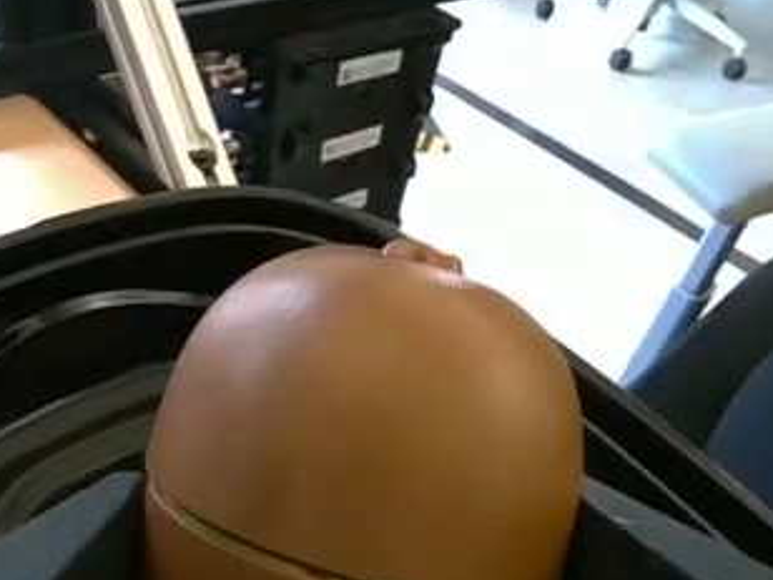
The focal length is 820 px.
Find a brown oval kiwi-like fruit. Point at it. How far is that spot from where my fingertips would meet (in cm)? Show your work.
Where the fingertips would meet: pixel (348, 509), depth ≈ 11.0 cm
Brown oval kiwi-like fruit: pixel (365, 523), depth ≈ 8.4 cm
Forward = object depth − fingertip depth = 8.4 − 11.0 = -2.6 cm
Right of the fingertips ≈ -0.1 cm
Down from the fingertips ≈ -0.3 cm
Straight-line distance = √(forward² + right² + down²) = √((-2.6)² + (-0.1)² + (-0.3)²) = 2.6 cm
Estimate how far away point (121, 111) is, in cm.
33.0
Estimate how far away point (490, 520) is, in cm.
8.5
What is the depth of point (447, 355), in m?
0.089
